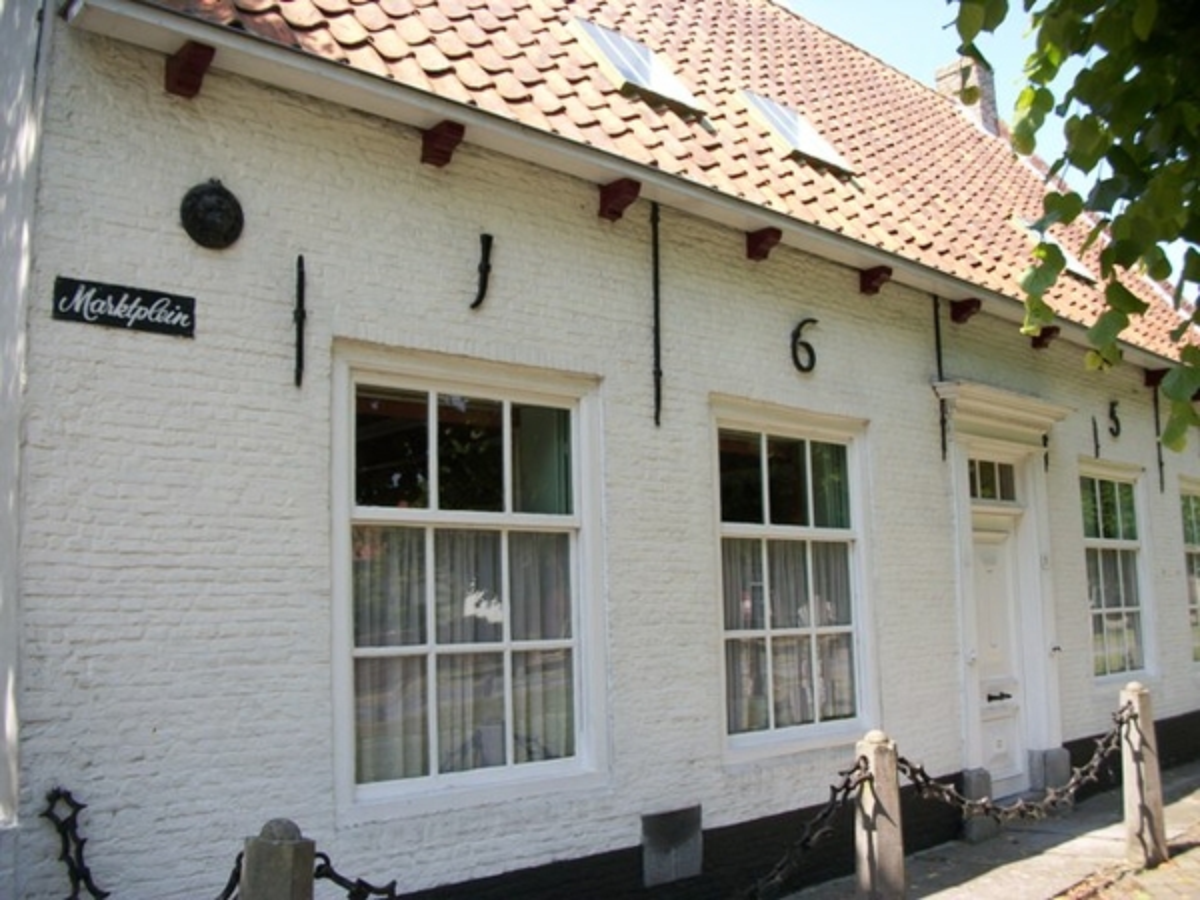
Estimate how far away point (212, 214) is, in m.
4.315
